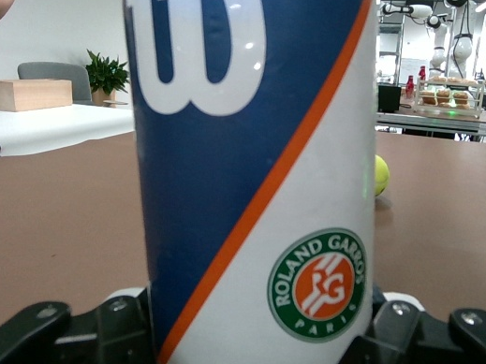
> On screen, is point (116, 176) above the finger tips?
yes
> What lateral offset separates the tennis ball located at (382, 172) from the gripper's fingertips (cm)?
13.4 centimetres to the right
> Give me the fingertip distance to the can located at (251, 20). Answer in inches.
about 5.0 inches
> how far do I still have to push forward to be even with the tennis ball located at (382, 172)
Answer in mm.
about 342 millimetres
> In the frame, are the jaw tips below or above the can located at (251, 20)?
below
